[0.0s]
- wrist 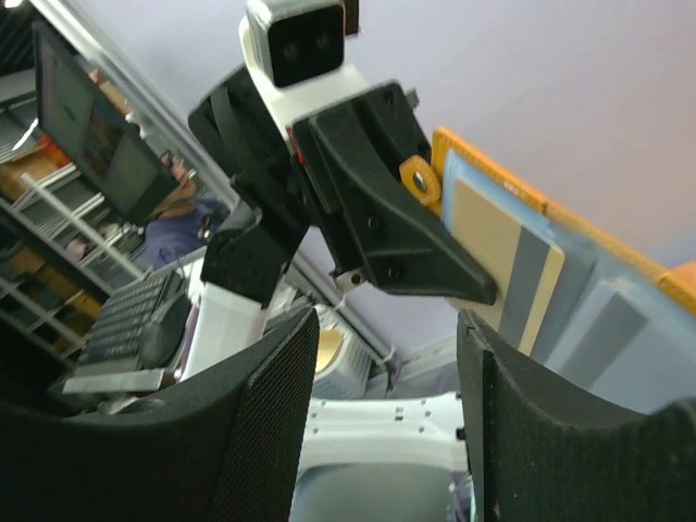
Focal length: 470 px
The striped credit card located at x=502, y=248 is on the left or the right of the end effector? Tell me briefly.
Right, I think.
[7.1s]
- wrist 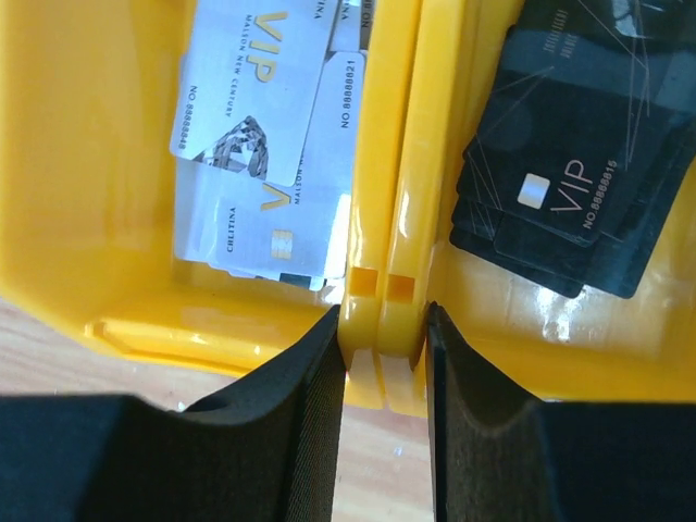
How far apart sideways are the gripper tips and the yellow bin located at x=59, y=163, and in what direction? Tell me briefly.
For the yellow bin located at x=59, y=163: 10.7cm to the left.
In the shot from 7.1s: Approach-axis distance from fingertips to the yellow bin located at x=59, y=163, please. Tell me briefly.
About 3.8cm.
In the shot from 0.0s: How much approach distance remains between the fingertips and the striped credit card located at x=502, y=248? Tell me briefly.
It's 3.8cm.
